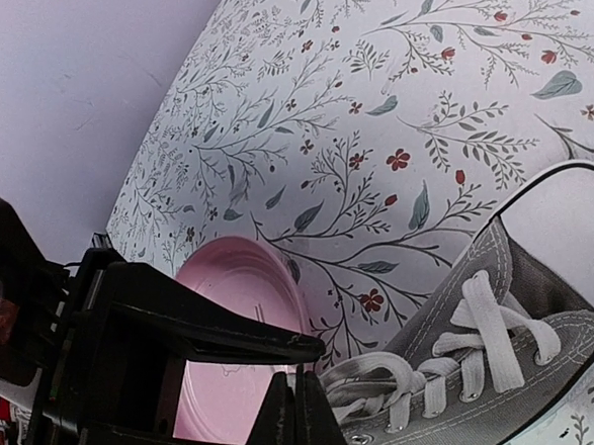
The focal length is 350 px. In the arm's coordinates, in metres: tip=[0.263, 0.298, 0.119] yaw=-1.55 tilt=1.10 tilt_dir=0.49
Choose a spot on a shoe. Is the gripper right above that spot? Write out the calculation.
Shoe: pixel (492, 270)
Where the gripper would land: (369, 378)
Error right in the image ~ 0.051 m
Error up in the image ~ 0.036 m
Image right, in the arm's axes = (cos(yaw), sin(yaw)) = (cos(-1.55), sin(-1.55)) = (0.021, -1.000)
Image up, in the arm's axes = (-sin(yaw), cos(yaw)) = (1.000, 0.021)
Move = error right * image right + error up * image up = 0.051 * (0.021, -1.000) + 0.036 * (1.000, 0.021) = (0.037, -0.050) m
Goal = tip + move = (0.263, 0.298) + (0.037, -0.050) = (0.300, 0.248) m
Distance to move = sqrt(0.037**2 + (-0.050)**2) = 0.062 m
Lined up (within 0.02 m)? 0.062 >= 0.02, so no
